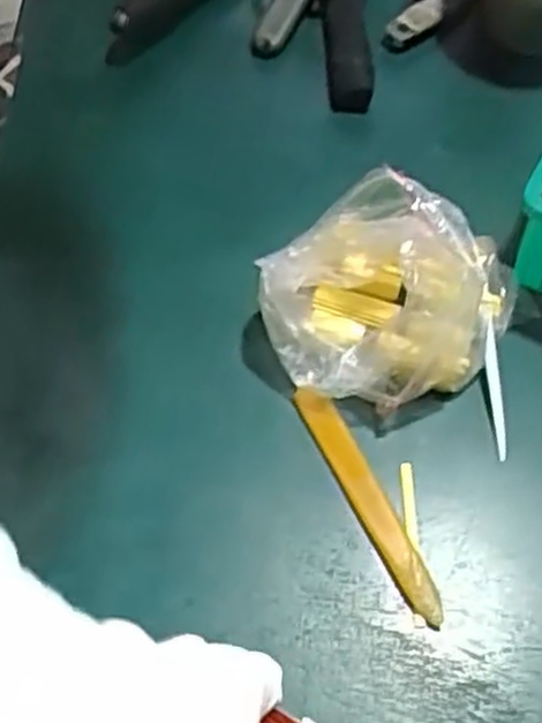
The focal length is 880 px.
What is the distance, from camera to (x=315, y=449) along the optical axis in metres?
0.514

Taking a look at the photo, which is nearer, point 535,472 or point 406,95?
point 535,472

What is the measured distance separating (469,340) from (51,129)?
0.337 meters

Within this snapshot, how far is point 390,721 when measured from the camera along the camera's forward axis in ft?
1.396

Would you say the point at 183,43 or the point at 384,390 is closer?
the point at 384,390

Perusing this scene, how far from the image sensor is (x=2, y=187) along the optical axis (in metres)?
0.639

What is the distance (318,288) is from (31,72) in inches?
11.43

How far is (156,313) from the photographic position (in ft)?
1.948

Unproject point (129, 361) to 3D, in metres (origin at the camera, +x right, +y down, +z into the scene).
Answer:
(-0.090, 0.004, 0.578)

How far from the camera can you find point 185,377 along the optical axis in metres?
0.564

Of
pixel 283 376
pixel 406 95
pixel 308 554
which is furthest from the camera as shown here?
pixel 406 95

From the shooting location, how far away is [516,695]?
42.9cm

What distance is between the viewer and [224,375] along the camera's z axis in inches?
21.99

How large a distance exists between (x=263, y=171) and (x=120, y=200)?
9.9 cm

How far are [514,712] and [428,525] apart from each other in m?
0.113

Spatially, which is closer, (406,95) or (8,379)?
(8,379)

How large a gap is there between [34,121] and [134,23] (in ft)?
0.315

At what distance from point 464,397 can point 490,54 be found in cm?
27.5

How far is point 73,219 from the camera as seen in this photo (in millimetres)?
629

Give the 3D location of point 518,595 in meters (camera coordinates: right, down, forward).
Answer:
(0.134, 0.127, 0.459)

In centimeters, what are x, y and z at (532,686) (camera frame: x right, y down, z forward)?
(13.6, 16.8, 43.1)

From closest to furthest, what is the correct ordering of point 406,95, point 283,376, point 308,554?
1. point 308,554
2. point 283,376
3. point 406,95

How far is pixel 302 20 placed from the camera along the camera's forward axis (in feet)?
2.248
